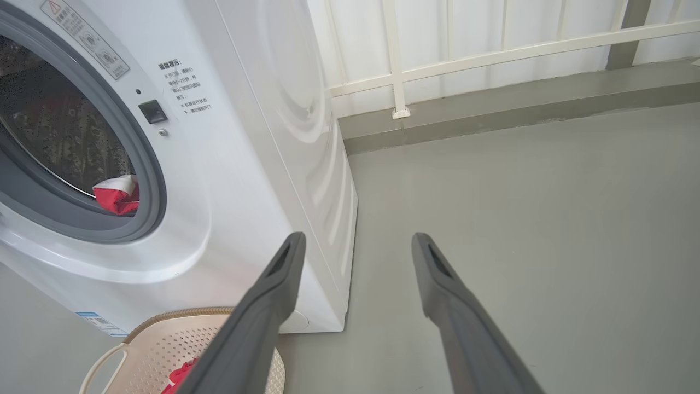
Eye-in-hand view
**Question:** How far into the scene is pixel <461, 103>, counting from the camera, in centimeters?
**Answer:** ~107.8 centimeters.

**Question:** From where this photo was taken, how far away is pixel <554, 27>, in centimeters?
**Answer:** ~92.0 centimeters.

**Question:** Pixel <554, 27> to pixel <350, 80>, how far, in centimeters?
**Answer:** ~75.2 centimeters.

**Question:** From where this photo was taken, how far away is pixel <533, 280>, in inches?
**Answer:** ~19.8 inches.

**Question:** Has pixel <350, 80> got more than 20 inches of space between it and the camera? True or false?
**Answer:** True.

